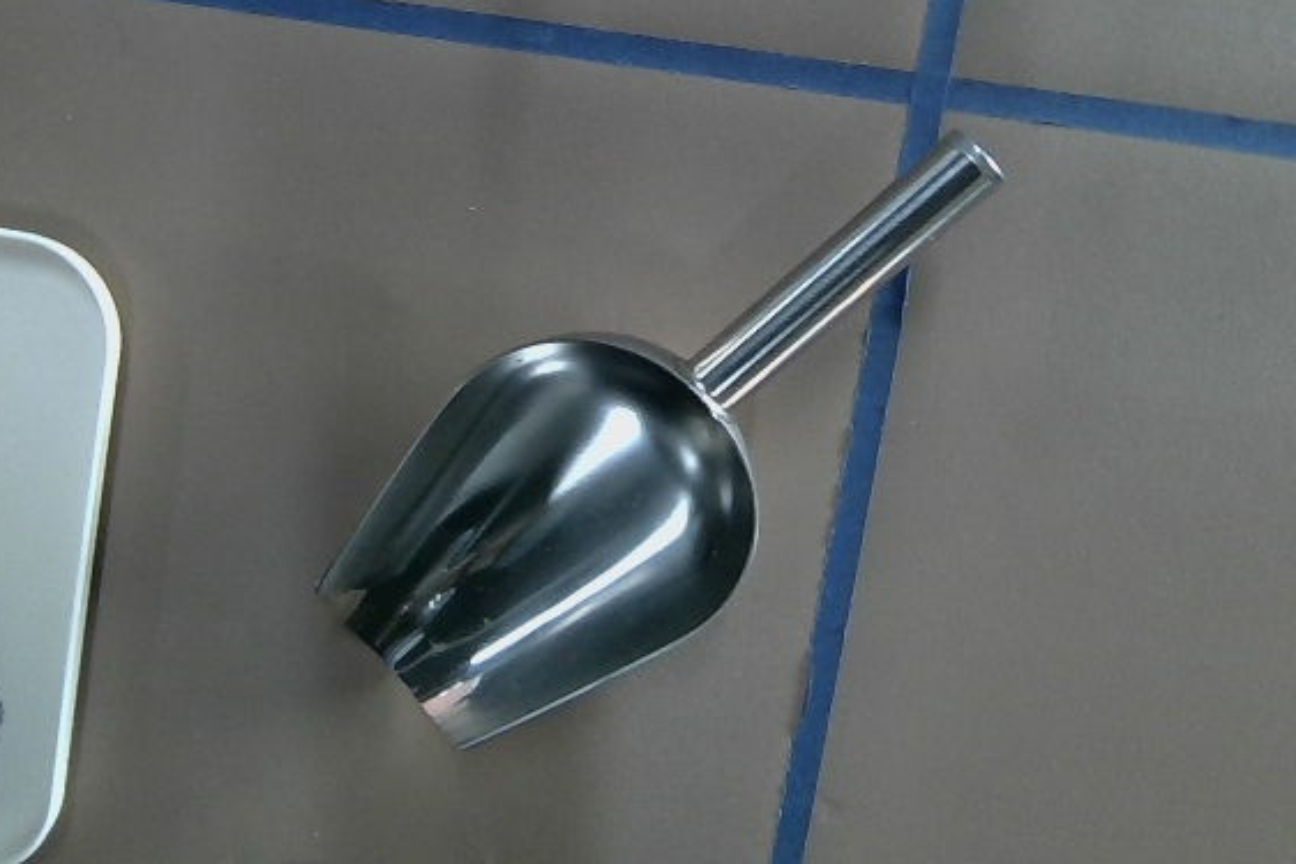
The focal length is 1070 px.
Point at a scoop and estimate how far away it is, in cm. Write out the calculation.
Pixel: (566, 524)
Endpoints: (404, 682), (954, 133)
Size in pixels = sqrt((954 - 404)**2 + (682 - 133)**2) = 777 px
Real size ~ 23.6 cm
Depth = focal length * real size / size in pixels = 1070 * 23.6 / 777 = 32.5 cm
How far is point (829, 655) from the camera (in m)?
0.342
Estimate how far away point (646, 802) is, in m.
0.353
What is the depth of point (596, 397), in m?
0.306
